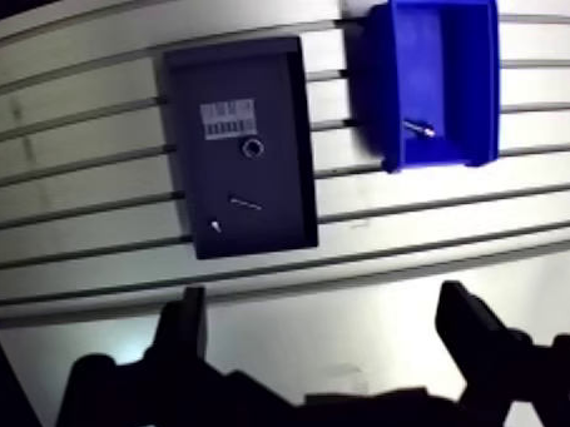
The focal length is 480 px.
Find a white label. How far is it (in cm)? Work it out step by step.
Position in the image: (228, 118)
Edges: (202, 122), (255, 116)
Span in the image = √((255 − 202)² + (122 − 116)²) = 53 px
Actual span ≈ 5.2 cm
Distance from the camera = focal length × actual span ÷ span in the image = 480 × 5.2 ÷ 53 = 47.1 cm
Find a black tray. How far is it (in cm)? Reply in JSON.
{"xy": [293, 137], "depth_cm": 46.0}
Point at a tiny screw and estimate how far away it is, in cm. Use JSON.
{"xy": [216, 228], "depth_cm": 49.6}
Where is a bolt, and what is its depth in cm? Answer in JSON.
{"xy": [415, 127], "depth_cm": 45.2}
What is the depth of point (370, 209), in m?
0.501
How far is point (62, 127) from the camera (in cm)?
46.4
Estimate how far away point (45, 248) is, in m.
0.519
